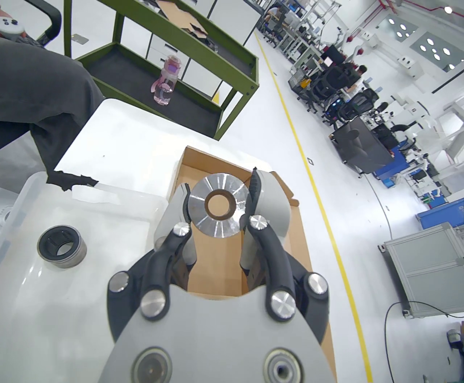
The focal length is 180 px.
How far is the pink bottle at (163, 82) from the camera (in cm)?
80.3
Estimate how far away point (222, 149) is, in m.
0.599
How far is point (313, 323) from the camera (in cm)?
5.9
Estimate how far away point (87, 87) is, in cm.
43.6
